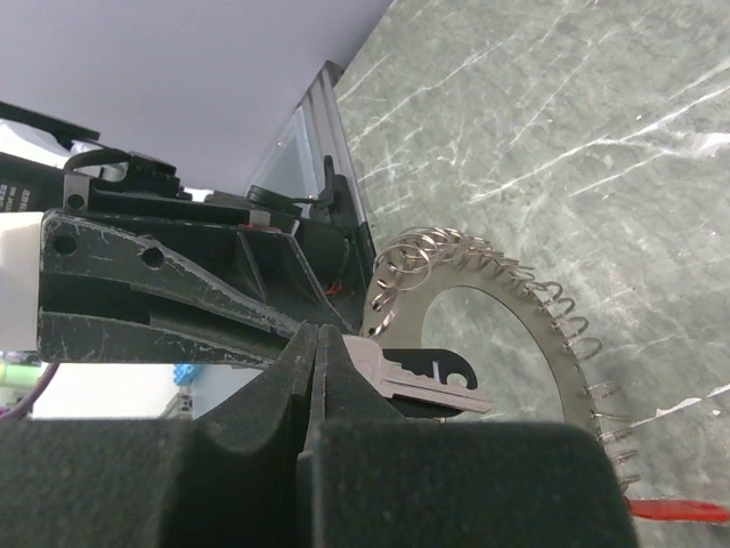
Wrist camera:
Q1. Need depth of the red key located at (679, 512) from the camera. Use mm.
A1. about 238mm

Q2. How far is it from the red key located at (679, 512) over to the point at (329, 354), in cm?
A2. about 21.9cm

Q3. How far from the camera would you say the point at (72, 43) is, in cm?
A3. about 57.0cm

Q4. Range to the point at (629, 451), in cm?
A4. about 26.5cm

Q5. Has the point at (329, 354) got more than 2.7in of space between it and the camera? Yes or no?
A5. yes

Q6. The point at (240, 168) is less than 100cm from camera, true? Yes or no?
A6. yes

